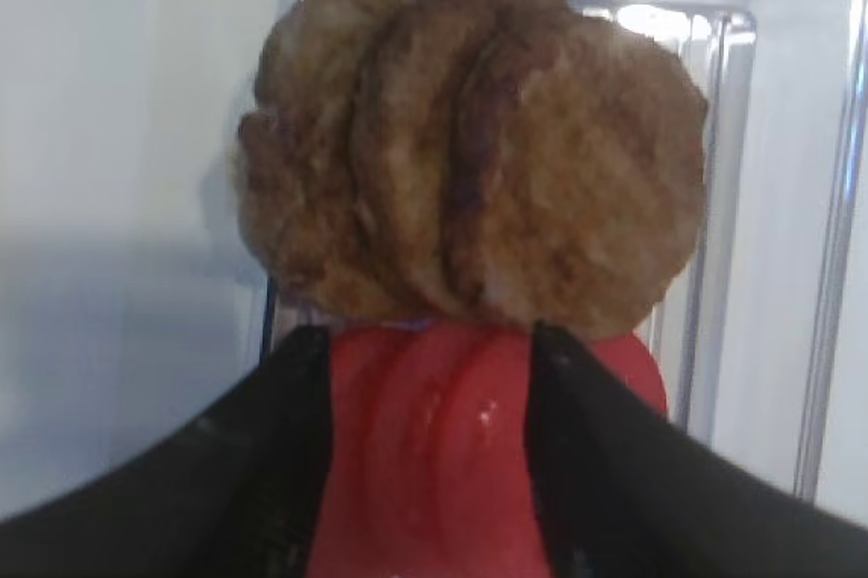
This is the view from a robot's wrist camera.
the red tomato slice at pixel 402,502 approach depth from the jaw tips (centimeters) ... 5
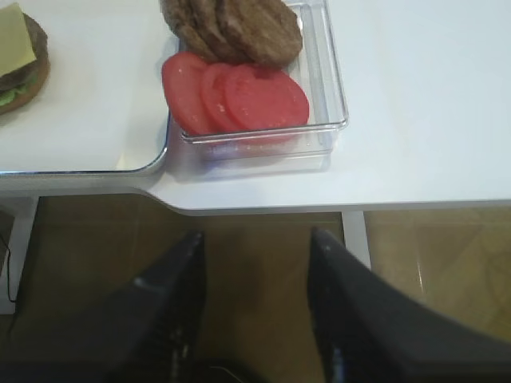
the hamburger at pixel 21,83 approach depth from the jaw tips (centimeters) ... 27
